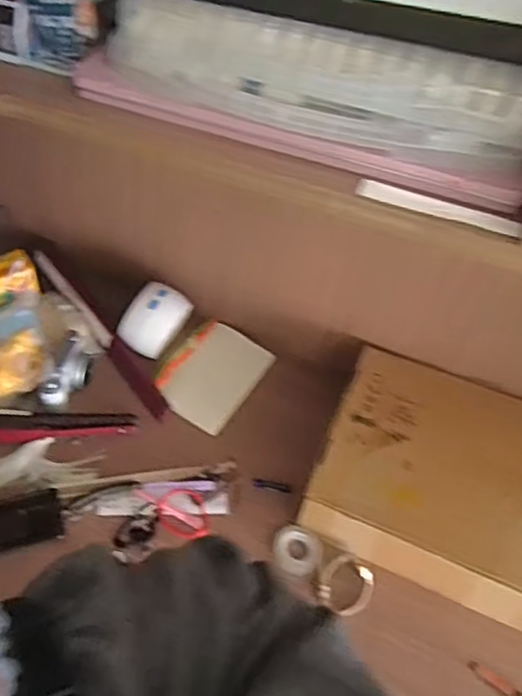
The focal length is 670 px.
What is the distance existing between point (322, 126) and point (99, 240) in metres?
0.55

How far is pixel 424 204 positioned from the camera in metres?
0.43

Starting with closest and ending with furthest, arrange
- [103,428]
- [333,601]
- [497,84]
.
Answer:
[497,84] < [333,601] < [103,428]

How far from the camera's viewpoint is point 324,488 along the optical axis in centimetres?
74.2

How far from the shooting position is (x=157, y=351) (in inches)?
34.67

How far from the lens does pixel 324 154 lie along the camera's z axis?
0.43 meters

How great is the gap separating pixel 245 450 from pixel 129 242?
1.060 ft

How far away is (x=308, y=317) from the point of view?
0.88 meters

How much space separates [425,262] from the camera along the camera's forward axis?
0.77m

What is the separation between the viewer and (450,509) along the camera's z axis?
75.7cm

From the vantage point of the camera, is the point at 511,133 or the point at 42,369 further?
the point at 42,369

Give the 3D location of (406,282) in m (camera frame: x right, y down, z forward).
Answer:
(0.154, -0.074, 0.795)

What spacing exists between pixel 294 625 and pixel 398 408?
52.6 cm

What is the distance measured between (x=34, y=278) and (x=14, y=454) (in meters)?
0.24

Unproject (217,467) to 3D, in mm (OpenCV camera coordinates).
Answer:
(-58, 144, 810)

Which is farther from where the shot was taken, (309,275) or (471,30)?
(309,275)

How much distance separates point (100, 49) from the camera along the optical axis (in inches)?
18.16

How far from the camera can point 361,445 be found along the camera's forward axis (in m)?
0.77

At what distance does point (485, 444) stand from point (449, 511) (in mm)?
86

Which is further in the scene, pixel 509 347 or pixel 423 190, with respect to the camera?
pixel 509 347

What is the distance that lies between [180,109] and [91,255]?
508mm

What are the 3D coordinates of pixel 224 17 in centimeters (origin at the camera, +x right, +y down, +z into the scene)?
(-2.5, -20.4, 41.3)

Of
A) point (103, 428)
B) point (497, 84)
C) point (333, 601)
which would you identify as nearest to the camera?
point (497, 84)
